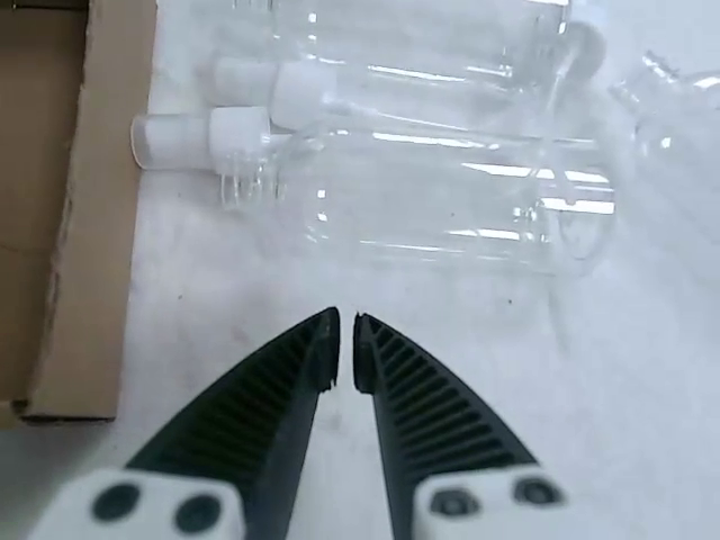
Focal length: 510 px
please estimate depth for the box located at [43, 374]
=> approx. 11.4 cm
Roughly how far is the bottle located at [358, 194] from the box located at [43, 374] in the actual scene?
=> approx. 11.0 cm
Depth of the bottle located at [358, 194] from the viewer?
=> approx. 18.2 cm
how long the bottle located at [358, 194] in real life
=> approx. 14.6 cm
